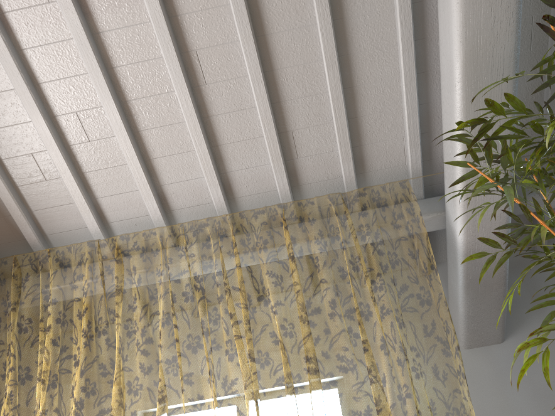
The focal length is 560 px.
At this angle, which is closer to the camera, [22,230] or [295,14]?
[295,14]

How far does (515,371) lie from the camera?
12.2ft

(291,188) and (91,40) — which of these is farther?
(291,188)

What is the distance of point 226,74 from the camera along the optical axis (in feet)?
10.4

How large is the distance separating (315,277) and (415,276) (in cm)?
201

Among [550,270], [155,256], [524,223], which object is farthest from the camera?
[155,256]

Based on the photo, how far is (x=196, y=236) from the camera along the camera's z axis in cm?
1205

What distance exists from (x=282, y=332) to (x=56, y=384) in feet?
13.8

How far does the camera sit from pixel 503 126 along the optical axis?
2076 millimetres

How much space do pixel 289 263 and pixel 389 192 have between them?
2.47 m

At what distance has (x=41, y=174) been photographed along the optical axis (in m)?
3.51

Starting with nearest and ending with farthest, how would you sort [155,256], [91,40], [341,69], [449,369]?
[91,40], [341,69], [449,369], [155,256]

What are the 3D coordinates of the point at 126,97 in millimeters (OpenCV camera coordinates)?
(-873, -639, 3230)

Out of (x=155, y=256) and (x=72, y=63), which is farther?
(x=155, y=256)

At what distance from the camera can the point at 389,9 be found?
299 centimetres

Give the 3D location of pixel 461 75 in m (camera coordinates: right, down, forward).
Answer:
(0.88, -0.63, 2.62)

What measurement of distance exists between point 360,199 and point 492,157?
27.6 feet

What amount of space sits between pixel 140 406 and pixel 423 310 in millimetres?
6066

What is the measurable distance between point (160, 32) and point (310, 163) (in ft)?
3.97

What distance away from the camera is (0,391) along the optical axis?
12.4 m

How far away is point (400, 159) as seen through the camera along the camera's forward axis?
140 inches

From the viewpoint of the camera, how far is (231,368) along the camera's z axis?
1089 centimetres

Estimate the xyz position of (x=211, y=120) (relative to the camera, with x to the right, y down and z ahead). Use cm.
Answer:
(-40, -53, 334)
